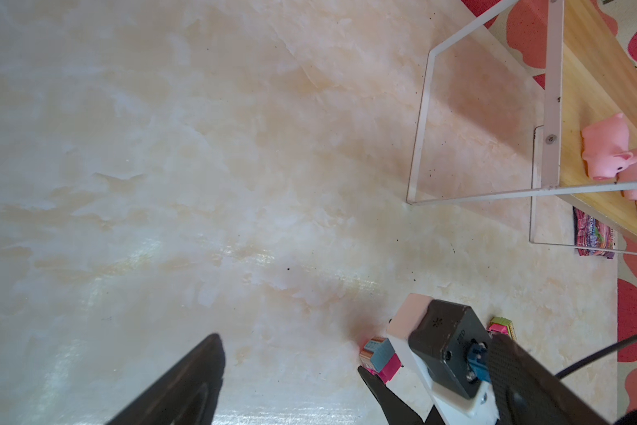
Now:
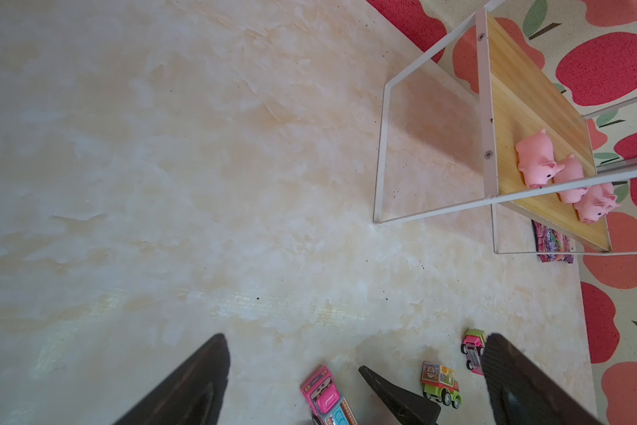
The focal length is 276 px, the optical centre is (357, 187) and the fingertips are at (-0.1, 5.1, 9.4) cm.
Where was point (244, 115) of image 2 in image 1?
[281, 79]
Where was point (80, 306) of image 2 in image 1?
[122, 263]
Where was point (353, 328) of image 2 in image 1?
[379, 305]
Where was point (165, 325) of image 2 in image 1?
[200, 287]
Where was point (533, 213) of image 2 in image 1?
[591, 207]
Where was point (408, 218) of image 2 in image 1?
[444, 200]
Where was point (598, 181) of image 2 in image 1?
out of view
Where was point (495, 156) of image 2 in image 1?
[559, 141]
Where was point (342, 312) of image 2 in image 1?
[369, 289]
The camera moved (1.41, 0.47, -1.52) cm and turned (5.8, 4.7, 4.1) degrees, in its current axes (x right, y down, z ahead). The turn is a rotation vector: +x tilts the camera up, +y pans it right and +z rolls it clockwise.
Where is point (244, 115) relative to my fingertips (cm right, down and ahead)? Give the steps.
In image 1: (281, 79)
Lens distortion: small
With the camera's turn undone = (281, 79) rotated by (-5.8, -4.7, -4.1) degrees = (252, 114)
Parallax in x = 252 - 244 = 8 px, too small to triangulate
Depth by eye ≈ 28.5 cm
Right of the camera ≈ -11.7 cm
Down from the camera ≈ -7.0 cm
Offset = (right, down, depth) - fingertips = (-11.7, -7.0, 28.5) - (-0.1, 5.1, 9.4) = (-11.6, -12.1, 19.1) cm
Would closing now pinch that exact spot? no
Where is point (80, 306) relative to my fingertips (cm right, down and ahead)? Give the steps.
In image 1: (122, 263)
Lens distortion: small, but non-square pixels can throw off triangulation
Depth by eye ≈ 18.9 cm
Right of the camera ≈ -19.0 cm
Down from the camera ≈ 7.6 cm
Offset = (right, down, depth) - fingertips = (-19.0, 7.6, 18.9) - (-0.1, 5.1, 9.4) = (-18.9, 2.5, 9.5) cm
Would closing now pinch that exact spot? no
